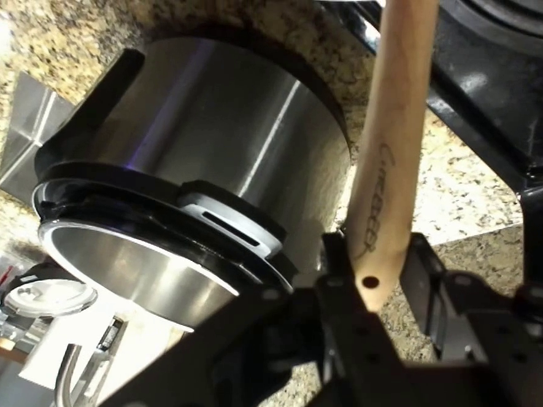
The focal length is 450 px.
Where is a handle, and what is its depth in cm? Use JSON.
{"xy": [378, 221], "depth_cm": 14.7}
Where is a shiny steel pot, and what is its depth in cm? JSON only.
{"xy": [198, 140], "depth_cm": 31.4}
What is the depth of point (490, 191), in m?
0.462
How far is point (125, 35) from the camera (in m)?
0.442
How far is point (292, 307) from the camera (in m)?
0.124
